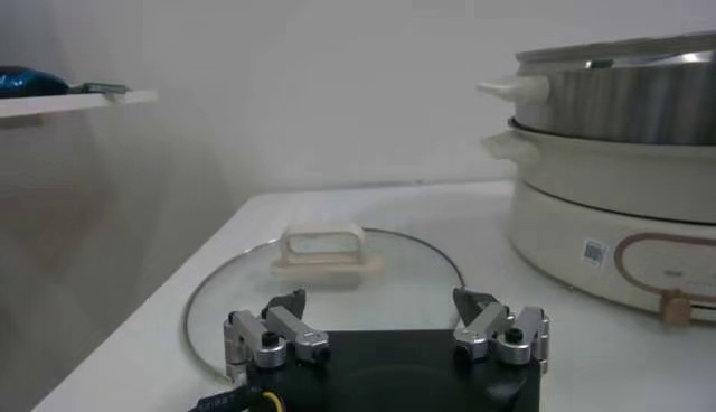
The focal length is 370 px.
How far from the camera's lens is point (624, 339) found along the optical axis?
11.47 inches

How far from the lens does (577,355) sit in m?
0.280

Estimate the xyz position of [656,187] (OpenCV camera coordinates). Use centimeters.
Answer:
(22.2, -1.7, 27.4)

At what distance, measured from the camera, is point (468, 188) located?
0.676 meters

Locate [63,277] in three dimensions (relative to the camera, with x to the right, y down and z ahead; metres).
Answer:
(-0.695, 0.157, 0.847)

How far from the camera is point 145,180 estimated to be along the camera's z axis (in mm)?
752

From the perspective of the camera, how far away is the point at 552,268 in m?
0.363

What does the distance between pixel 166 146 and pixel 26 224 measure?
0.392m

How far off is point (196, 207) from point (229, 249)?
31.7 centimetres

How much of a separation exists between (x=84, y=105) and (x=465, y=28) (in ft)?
1.884

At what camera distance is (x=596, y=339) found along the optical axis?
29.4 centimetres

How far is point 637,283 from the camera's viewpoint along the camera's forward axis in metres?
0.300

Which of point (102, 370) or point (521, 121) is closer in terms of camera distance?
point (102, 370)

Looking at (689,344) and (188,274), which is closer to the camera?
(689,344)

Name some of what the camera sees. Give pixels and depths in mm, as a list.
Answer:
- cover (326, 286): 393 mm

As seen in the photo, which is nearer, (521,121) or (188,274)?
(521,121)

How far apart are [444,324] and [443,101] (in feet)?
1.509

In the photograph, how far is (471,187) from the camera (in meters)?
0.674
